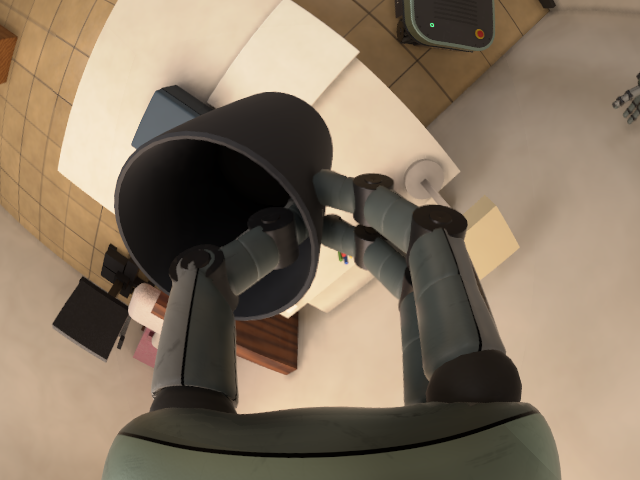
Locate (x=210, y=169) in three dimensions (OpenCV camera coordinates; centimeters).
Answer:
(-8.8, -5.7, 20.3)

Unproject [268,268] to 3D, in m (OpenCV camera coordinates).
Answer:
(-0.019, 0.010, 0.098)

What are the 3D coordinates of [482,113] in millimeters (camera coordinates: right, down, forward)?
(722, -562, 977)

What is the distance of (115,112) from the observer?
563mm

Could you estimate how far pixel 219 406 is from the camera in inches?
1.90

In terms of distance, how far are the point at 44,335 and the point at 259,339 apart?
6.530 ft

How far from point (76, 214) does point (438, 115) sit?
8.431 feet

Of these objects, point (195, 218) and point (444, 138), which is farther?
point (444, 138)

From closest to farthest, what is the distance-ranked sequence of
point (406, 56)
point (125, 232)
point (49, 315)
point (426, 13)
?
point (125, 232) → point (426, 13) → point (406, 56) → point (49, 315)

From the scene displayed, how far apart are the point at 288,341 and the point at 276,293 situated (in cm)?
109.5

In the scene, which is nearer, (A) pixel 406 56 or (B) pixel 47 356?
(A) pixel 406 56

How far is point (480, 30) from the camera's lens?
79.0cm

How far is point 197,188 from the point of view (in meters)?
0.18

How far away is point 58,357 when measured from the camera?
1290 millimetres

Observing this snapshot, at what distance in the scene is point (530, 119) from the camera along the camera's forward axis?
726 mm

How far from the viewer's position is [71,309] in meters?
1.12

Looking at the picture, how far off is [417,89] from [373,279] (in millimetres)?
983

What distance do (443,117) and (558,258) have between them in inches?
39.94

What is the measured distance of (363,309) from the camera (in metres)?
0.97

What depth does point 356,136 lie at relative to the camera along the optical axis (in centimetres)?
65.8

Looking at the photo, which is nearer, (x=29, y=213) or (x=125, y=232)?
(x=125, y=232)

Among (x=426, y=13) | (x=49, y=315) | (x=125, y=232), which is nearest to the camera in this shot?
(x=125, y=232)
